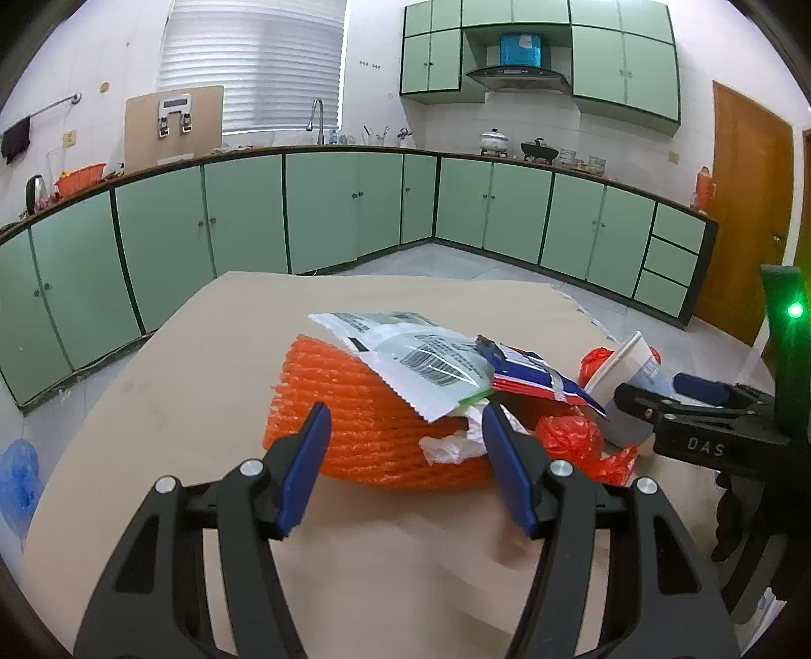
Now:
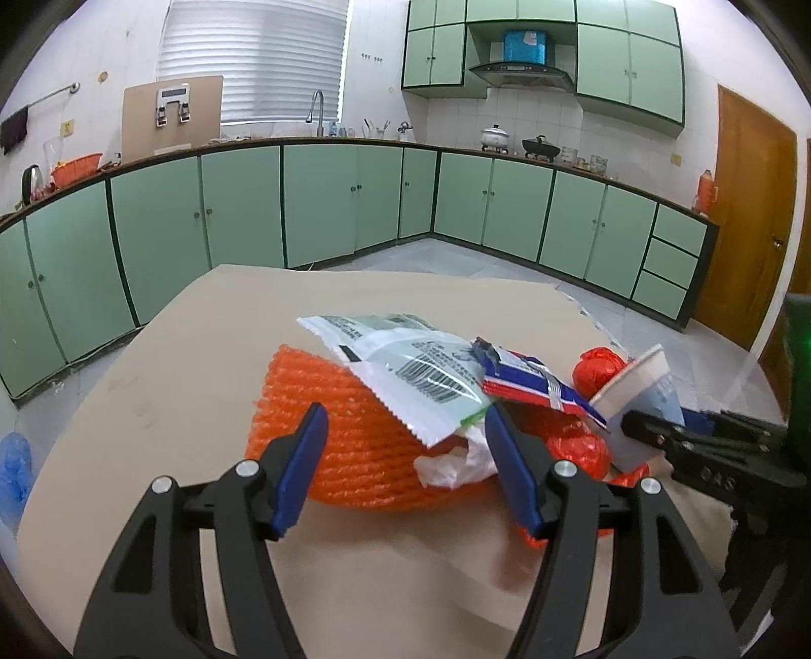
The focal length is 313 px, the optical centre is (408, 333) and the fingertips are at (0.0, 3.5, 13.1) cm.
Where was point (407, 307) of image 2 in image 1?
[411, 307]
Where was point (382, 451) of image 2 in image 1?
[391, 432]
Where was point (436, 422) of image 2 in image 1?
[438, 403]
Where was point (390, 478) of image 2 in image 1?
[399, 456]
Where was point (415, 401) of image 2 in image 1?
[418, 385]
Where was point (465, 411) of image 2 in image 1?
[464, 393]
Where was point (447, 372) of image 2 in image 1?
[447, 360]
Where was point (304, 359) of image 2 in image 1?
[320, 346]
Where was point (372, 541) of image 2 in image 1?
[380, 520]
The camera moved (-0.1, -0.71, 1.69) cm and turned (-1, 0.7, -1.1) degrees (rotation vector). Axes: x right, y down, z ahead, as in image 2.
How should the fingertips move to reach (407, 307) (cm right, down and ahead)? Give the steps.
In image 1: (411, 307)
Lens distortion: small
Corrected for the turn = (411, 307) rotated by (1, -0.7, 1.1) degrees = (408, 302)
Disparity in y = 302 − 307 = -5 px, too small to triangulate
Depth by eye ≈ 35.3 cm
Right of the camera = (x − centre x) × depth ÷ focal length = (407 − 408) × 35.3 ÷ 313 = -0.1 cm
Down from the camera = (y − centre y) × depth ÷ focal length = (307 − 333) × 35.3 ÷ 313 = -2.9 cm
Offset = (right, down, depth) − fingertips = (-0.1, -2.9, 35.3) − (0.0, 3.5, 13.1) = (-0.1, -6.4, 22.2) cm
Between the fingers? no
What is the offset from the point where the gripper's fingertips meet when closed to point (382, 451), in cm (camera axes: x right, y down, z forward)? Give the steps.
In image 1: (391, 432)
Lens distortion: too large to triangulate
Depth by eye ≈ 13.2 cm
Right of the camera ≈ -1.1 cm
Down from the camera ≈ 5.3 cm
Offset = (right, down, depth) − fingertips = (-1.1, 5.3, 13.2) − (0.0, 3.5, 13.1) = (-1.1, 1.8, 0.1) cm
Between the fingers? maybe
